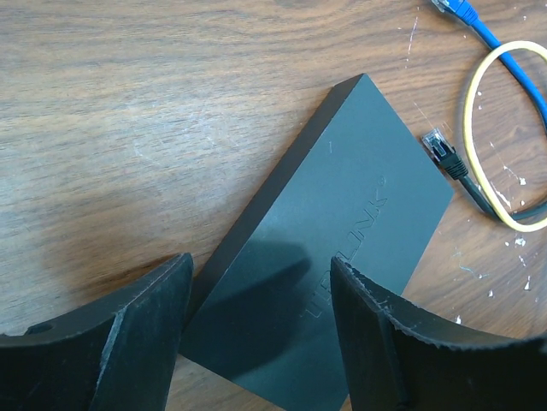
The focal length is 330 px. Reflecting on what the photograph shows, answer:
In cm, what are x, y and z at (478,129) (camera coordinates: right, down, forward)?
(15.7, -6.2, 26.0)

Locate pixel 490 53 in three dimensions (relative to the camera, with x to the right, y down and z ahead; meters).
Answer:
(0.163, -0.119, 0.253)

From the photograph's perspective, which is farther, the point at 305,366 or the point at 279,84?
the point at 279,84

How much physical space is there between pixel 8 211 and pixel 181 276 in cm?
6.9

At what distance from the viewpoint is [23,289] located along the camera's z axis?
12.7 cm

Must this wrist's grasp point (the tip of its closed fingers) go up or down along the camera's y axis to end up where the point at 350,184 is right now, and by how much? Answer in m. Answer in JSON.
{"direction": "up", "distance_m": 0.036}

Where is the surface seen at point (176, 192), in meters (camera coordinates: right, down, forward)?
(-0.047, -0.007, 0.153)

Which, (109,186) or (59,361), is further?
(109,186)

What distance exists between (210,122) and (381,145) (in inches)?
3.44

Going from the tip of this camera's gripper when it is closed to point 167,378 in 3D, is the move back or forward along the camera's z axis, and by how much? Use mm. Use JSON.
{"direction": "back", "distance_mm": 34}

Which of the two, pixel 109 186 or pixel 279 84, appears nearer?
pixel 109 186

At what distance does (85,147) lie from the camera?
5.31 inches

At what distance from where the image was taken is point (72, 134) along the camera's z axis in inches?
5.21

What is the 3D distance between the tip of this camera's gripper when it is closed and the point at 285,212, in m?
0.025

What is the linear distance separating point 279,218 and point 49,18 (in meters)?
0.120

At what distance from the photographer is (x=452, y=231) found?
0.250 m

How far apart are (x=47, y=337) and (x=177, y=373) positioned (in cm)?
10.8

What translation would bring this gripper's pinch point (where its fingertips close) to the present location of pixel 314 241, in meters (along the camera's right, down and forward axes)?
(0.025, -0.009, 0.007)

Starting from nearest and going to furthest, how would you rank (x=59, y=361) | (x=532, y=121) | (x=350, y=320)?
(x=59, y=361)
(x=350, y=320)
(x=532, y=121)

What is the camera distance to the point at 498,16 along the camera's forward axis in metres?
0.267

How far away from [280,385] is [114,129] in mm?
133

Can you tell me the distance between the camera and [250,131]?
0.169 m

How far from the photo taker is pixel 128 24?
14.0 cm

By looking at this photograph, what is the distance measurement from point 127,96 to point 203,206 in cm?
5.8

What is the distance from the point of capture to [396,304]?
91 mm

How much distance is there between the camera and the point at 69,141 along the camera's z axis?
132mm

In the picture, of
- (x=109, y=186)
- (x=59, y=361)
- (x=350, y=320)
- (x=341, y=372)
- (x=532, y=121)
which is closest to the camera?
(x=59, y=361)
